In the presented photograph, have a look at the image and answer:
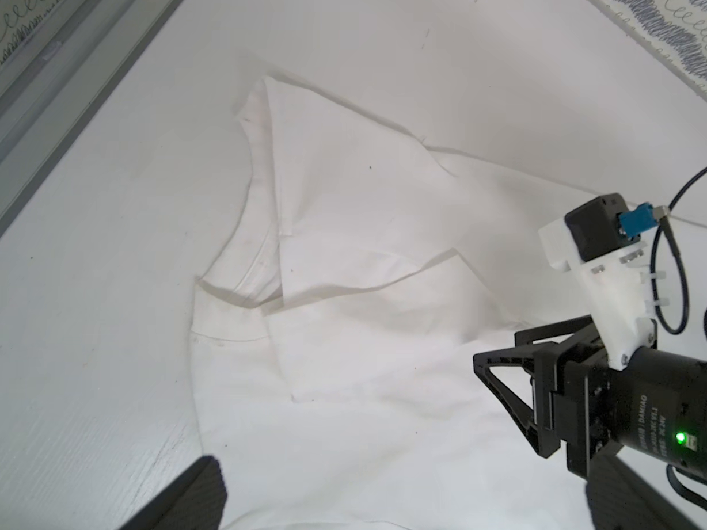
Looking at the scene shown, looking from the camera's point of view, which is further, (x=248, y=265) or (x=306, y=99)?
(x=306, y=99)

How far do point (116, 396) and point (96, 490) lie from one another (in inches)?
2.24

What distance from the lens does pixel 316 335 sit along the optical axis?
1.060 feet

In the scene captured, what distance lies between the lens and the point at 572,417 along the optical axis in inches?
8.24

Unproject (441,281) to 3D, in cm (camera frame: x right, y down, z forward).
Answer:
(8.4, 1.4, 35.4)

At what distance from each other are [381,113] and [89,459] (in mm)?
337

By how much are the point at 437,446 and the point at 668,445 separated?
0.607 ft

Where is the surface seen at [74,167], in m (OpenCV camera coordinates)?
(-0.202, -0.068, 0.316)

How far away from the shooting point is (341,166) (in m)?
0.35

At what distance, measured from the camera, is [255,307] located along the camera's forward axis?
1.060 feet

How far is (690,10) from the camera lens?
410mm

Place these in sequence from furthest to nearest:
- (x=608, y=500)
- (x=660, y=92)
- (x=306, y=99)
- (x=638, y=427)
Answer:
(x=660, y=92)
(x=306, y=99)
(x=638, y=427)
(x=608, y=500)

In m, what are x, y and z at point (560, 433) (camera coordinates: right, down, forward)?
(0.123, 0.094, 0.217)

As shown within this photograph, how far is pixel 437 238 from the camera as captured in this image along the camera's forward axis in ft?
1.18

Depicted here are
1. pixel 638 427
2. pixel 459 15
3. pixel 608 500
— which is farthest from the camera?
pixel 459 15

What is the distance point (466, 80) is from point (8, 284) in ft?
1.34

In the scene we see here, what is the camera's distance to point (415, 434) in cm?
33.2

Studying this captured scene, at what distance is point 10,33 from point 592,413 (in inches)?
19.65

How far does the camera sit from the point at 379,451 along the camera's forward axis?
325 mm

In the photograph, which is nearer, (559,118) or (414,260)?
(414,260)

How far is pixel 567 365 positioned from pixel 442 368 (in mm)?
143

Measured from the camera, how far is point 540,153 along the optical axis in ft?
1.28
